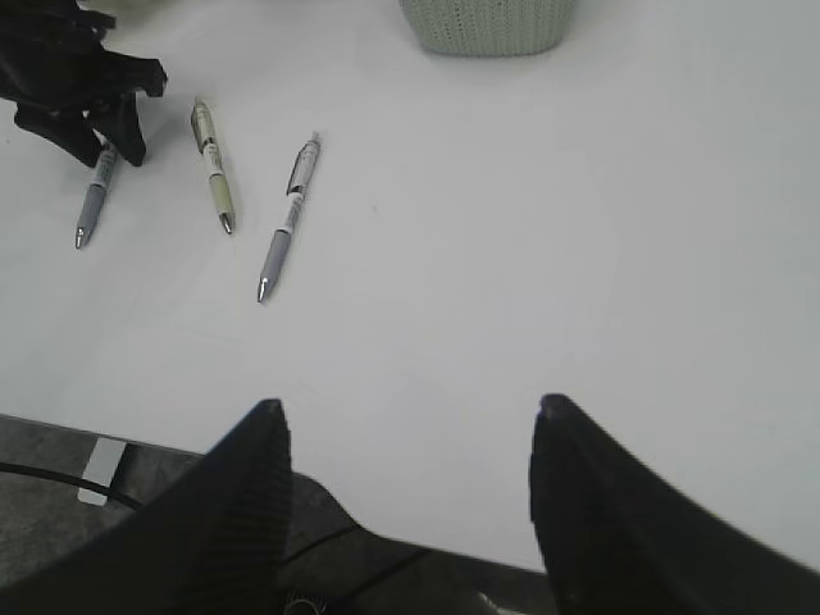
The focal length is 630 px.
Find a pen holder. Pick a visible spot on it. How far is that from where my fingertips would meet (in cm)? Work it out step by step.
Where the fingertips would meet: at (406, 415), depth: about 12.1 cm
Pen holder: at (451, 26), depth: about 48.1 cm
Forward = object depth - fingertip depth = 48.1 - 12.1 = 36.0 cm
Right of the fingertips: about 3.1 cm
Down from the fingertips: about -22.1 cm
Distance = sqrt(forward^2 + right^2 + down^2) = sqrt(36.0^2 + 3.1^2 + (-22.1)^2) = 42.4 cm
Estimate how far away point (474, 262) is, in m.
0.42
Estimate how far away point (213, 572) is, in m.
0.08
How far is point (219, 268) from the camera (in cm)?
46.0
